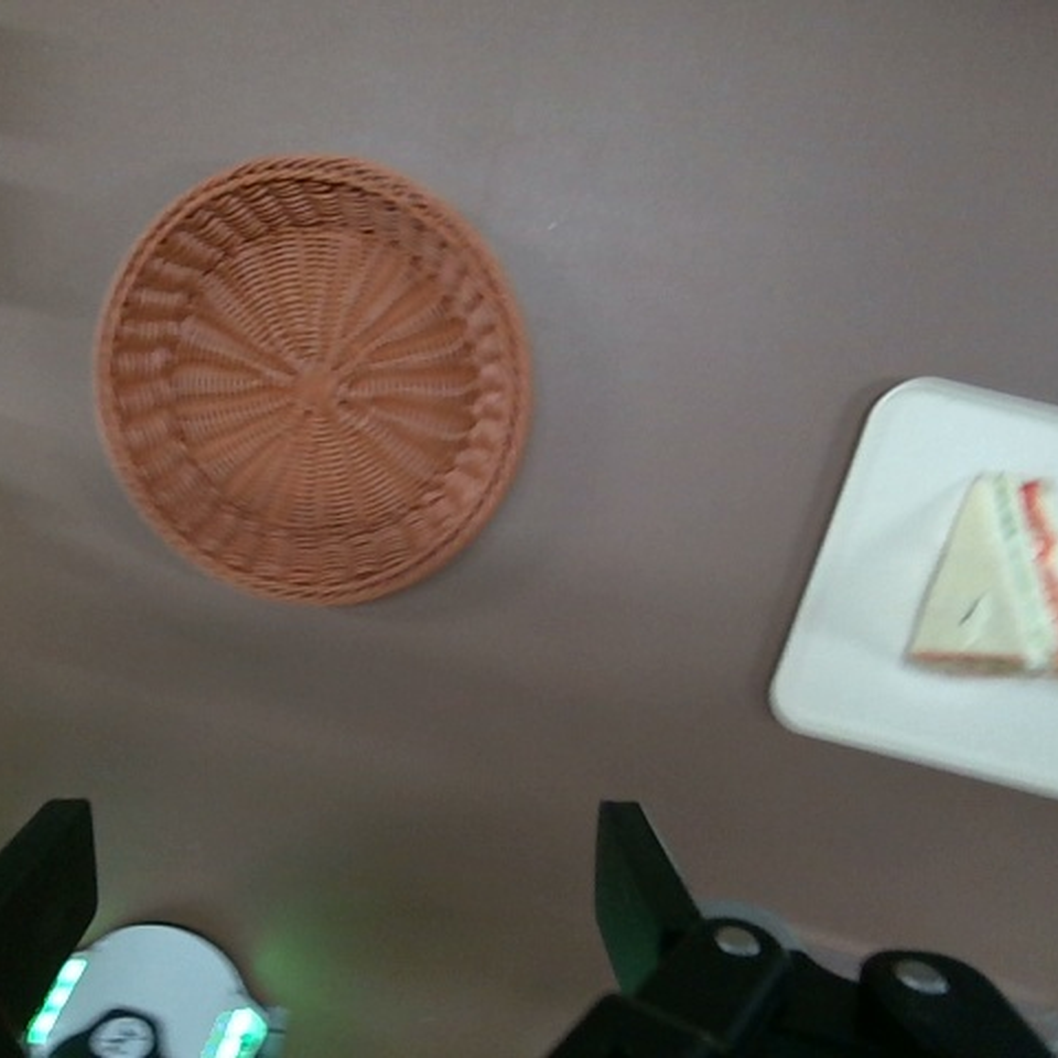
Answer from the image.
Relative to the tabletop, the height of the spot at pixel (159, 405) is 2.0 cm.
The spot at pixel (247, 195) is 4.2 cm above the tabletop.
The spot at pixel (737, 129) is 0.0 cm above the tabletop.
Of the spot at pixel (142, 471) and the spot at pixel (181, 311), the spot at pixel (181, 311) is lower.
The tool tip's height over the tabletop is 47.4 cm.
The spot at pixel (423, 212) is 5.5 cm above the tabletop.
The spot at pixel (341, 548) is 2.2 cm above the tabletop.
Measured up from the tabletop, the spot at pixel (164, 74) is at 0.0 cm.
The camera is 62.0 cm above the tabletop.
